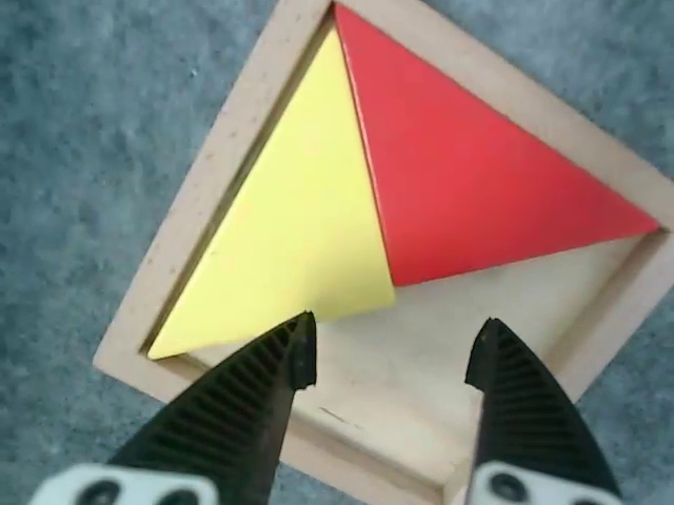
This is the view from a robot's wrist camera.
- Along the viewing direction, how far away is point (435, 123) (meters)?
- 0.120 m.
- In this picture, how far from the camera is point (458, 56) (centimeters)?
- 11.7 cm.
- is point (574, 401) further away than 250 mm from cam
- No.
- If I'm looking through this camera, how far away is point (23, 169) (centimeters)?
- 12.7 cm.
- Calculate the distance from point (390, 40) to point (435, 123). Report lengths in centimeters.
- 2.3 cm.
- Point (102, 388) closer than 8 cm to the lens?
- No.
